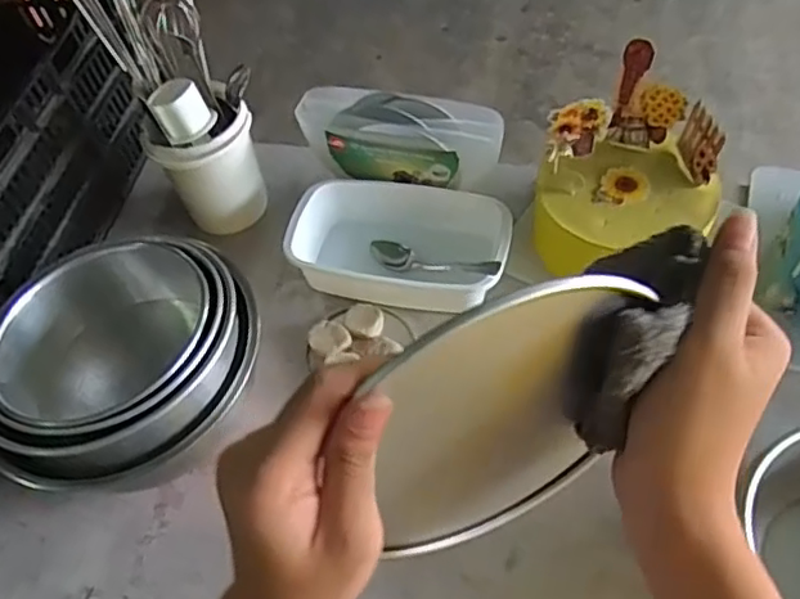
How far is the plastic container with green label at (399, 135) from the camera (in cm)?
80.1
